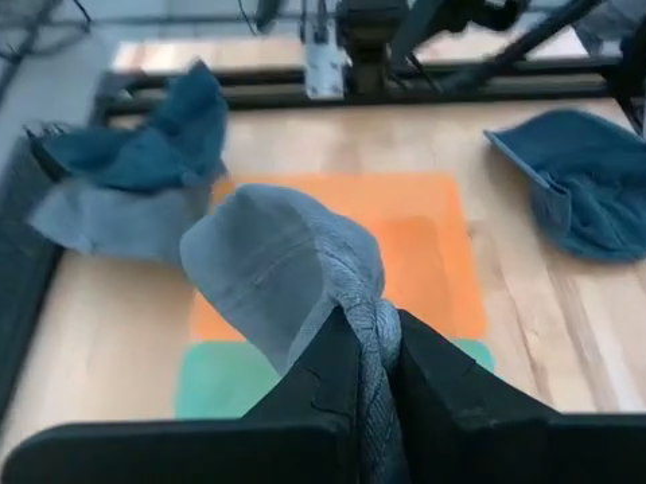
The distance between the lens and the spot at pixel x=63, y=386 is 409 mm.
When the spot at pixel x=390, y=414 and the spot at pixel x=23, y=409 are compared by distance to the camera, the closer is the spot at pixel x=390, y=414.
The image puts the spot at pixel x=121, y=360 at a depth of 422 mm.
